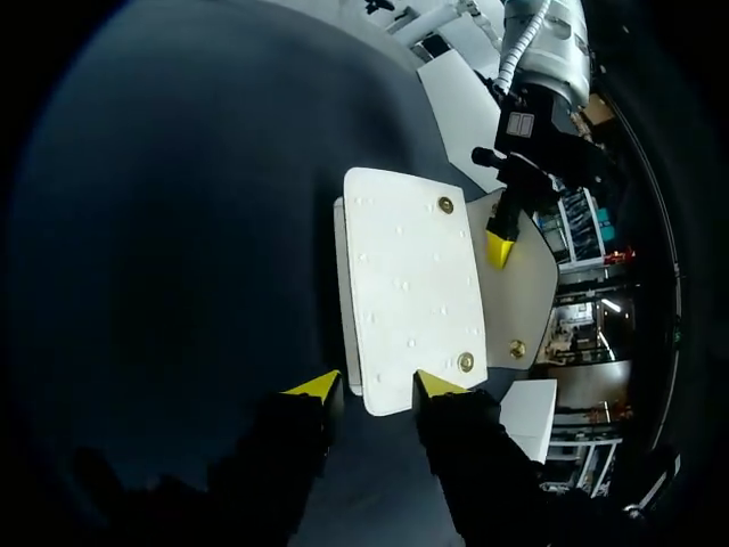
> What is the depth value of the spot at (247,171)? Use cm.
17.0
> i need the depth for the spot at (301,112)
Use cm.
21.5
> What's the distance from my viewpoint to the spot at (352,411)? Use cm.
21.0
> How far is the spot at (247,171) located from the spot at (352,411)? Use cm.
24.1
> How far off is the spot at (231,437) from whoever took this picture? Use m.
0.129
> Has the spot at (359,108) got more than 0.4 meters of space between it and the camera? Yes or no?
No.
